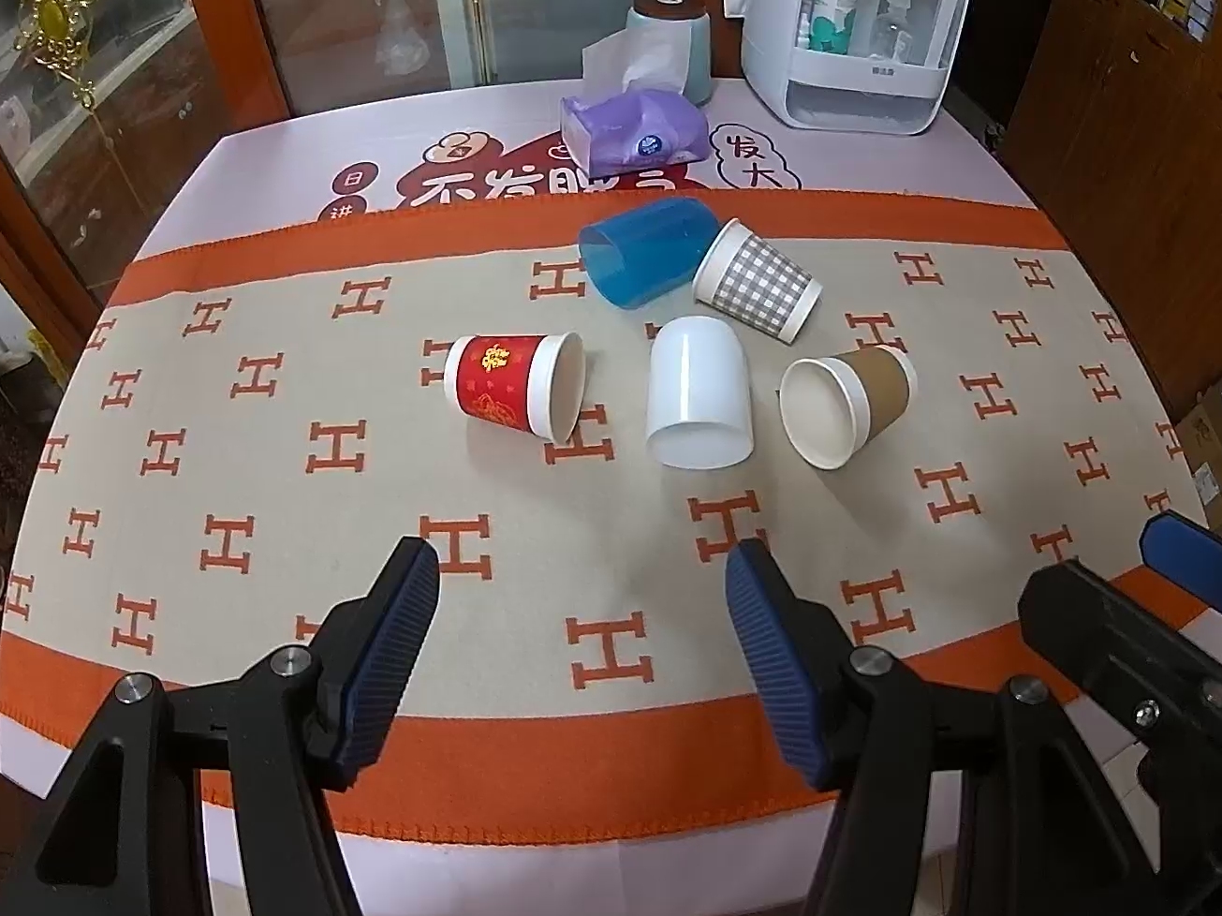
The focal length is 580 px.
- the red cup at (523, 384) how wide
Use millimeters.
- My estimate is 60 mm.
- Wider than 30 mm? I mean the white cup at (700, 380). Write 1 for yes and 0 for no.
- 1
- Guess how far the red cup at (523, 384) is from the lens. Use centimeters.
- The red cup at (523, 384) sits about 35.5 cm away.
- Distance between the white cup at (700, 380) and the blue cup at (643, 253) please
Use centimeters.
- Close to 13.0 cm.
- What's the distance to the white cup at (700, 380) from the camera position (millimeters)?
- Estimated at 357 mm.
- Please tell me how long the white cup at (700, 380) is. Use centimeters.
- Around 10.2 cm, longest side.
